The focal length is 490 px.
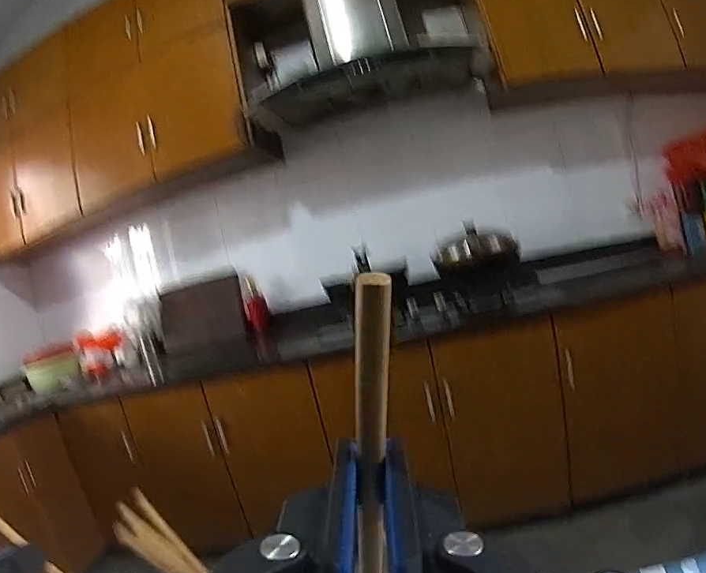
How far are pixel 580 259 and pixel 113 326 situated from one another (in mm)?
2214

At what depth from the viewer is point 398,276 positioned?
5.460ft

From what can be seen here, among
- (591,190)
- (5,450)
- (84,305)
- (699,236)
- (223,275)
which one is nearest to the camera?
(5,450)

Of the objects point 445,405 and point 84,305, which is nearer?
point 445,405

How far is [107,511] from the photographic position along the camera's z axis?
67.54 inches

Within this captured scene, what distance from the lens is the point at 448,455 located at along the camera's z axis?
4.778ft

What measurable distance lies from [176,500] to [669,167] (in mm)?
2411

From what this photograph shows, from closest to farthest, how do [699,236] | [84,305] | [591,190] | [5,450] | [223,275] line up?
[5,450] → [699,236] → [591,190] → [223,275] → [84,305]

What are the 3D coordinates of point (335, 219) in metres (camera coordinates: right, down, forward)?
(-0.075, -0.281, 2.028)

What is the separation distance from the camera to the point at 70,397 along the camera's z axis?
5.657ft

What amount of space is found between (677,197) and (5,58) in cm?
334.2

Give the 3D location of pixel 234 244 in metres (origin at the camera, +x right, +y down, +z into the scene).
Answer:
(-0.523, -0.193, 2.114)

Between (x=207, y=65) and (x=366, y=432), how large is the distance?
189.1 cm

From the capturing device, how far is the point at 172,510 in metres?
1.65

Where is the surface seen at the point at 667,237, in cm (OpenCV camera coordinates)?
(129.5, -23.5, 170.2)

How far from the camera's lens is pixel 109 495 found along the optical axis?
5.580 feet

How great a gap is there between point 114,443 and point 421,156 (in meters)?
1.69

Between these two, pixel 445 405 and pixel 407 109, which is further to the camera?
pixel 407 109

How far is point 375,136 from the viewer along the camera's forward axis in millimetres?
1974

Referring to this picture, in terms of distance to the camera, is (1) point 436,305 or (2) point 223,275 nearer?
(1) point 436,305

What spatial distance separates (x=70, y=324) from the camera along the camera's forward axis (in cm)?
231.8

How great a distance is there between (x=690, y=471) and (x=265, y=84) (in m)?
2.29

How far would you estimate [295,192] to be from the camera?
204.9cm
